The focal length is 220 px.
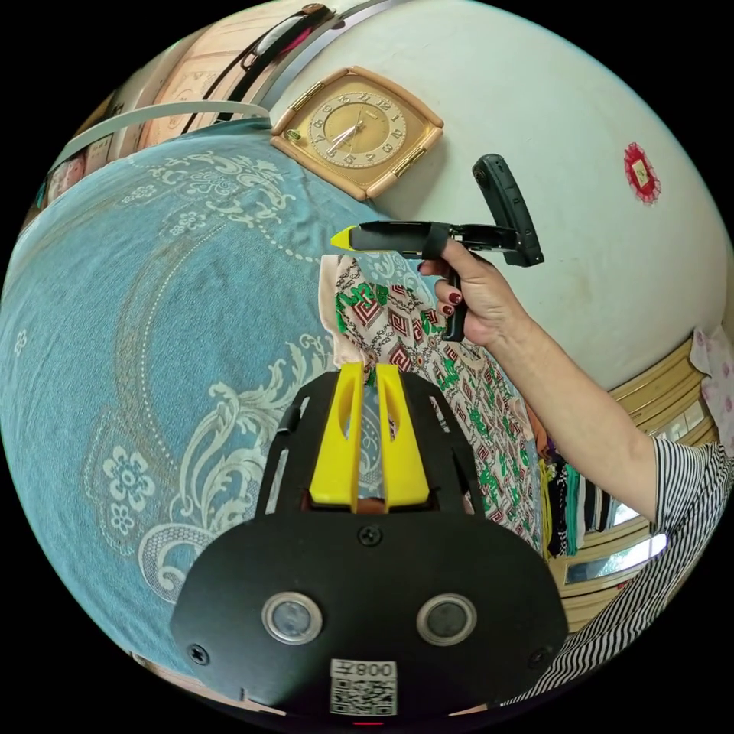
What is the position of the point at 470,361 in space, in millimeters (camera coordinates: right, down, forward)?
(287, -36, 570)

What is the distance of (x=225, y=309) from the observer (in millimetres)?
195

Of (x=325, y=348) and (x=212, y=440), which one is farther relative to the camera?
(x=325, y=348)

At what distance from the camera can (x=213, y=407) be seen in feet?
0.515

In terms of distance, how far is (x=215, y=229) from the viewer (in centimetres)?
21.2

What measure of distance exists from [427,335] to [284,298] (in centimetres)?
30.1

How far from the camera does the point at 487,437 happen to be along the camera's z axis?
18.30 inches

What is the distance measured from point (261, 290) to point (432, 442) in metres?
0.256

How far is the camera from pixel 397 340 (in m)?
0.351

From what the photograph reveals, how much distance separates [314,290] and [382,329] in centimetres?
11.8

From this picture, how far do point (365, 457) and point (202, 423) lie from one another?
17.6cm

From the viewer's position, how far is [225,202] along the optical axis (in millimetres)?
235

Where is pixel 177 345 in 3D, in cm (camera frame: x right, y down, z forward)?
(-17.6, -2.6, 15.0)

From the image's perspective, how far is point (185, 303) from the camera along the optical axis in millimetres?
165

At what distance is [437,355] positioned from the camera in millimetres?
448

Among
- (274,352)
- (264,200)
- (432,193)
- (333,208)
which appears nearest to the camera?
(274,352)

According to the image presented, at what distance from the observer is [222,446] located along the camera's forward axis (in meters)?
0.150

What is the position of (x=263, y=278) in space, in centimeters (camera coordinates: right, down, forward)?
(-13.6, -12.2, 24.1)

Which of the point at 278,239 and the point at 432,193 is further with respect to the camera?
the point at 432,193

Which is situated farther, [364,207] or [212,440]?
[364,207]

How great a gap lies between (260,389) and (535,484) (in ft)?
3.208

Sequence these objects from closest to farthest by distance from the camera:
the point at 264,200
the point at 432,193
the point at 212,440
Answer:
the point at 212,440 → the point at 264,200 → the point at 432,193

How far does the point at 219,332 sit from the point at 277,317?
7.3cm
